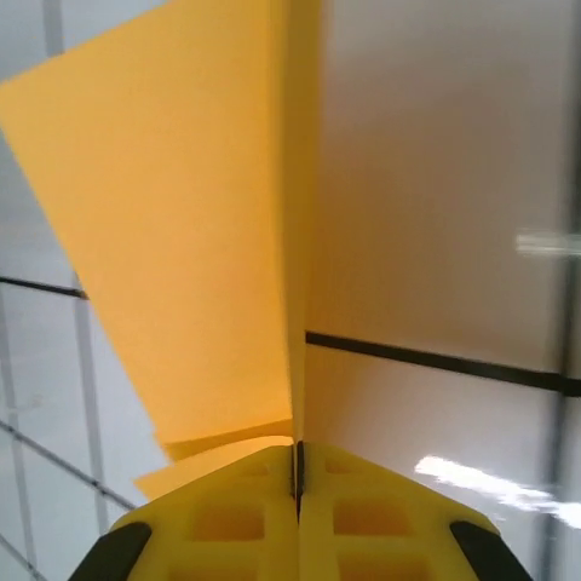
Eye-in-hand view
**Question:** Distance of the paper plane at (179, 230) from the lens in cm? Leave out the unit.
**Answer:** 10.0

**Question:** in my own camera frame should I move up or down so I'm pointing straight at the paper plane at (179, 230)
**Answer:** up

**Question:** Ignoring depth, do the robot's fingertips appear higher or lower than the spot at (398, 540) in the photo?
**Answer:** higher

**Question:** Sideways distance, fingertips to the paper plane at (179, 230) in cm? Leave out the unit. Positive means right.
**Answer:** -2.5

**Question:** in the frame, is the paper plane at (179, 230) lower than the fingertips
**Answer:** no

